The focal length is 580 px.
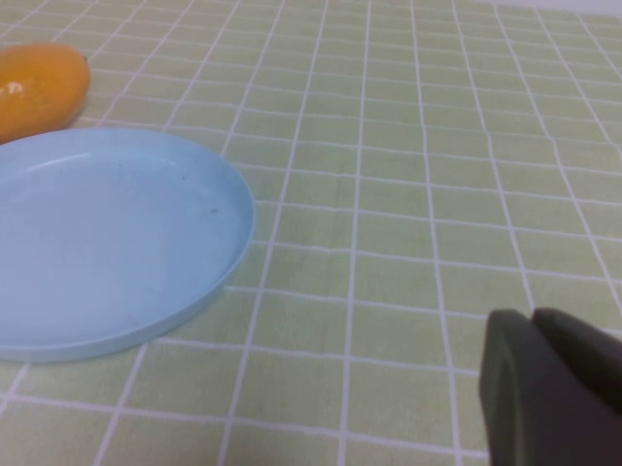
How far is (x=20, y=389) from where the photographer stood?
0.793 feet

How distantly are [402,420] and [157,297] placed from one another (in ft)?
0.416

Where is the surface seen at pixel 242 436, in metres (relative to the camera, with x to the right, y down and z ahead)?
(-0.024, 0.078, 0.233)

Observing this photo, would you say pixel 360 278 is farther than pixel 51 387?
Yes

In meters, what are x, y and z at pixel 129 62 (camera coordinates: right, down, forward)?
(-0.137, -0.140, 0.466)

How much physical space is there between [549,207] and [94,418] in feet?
0.919

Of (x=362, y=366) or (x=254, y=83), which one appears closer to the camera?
(x=362, y=366)

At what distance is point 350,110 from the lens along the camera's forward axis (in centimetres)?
43.2

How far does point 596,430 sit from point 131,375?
0.211 meters

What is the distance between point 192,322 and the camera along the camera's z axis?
27.4cm

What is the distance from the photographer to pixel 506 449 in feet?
0.339

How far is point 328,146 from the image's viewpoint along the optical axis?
15.55 inches

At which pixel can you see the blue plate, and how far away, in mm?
[108, 243], 308 mm

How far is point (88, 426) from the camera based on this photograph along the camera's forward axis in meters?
0.232

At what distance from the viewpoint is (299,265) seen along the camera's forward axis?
1.006ft

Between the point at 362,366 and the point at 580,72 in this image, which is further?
the point at 580,72

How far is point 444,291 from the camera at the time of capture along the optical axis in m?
0.300

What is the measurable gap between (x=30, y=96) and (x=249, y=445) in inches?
10.29
